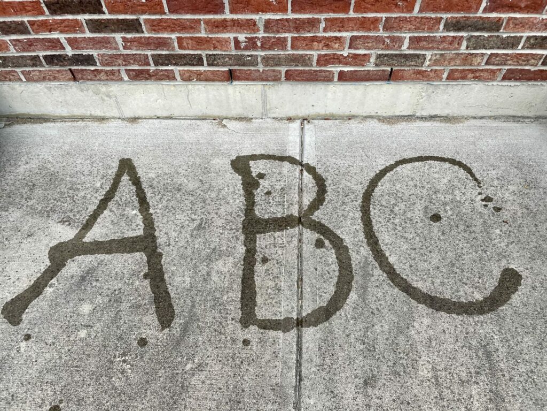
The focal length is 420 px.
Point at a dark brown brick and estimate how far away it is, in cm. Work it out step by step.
Position in the image: (473, 23)
Endpoints: (445, 24), (502, 23)
Span in pixels = sqrt((502 - 445)^2 + (24 - 23)^2) = 57 px
Real span ≈ 20.7 cm
Distance = focal length * real span / span in pixels = 420 * 20.7 / 57 = 152.5 cm
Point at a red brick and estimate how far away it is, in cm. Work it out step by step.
Position in the image: (412, 23)
Endpoints: (383, 24), (440, 23)
Span in pixels = sqrt((440 - 383)^2 + (24 - 23)^2) = 57 px
Real span ≈ 20.3 cm
Distance = focal length * real span / span in pixels = 420 * 20.3 / 57 = 149.6 cm
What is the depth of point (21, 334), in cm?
122.5
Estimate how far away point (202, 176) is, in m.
1.603
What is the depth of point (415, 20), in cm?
149.8
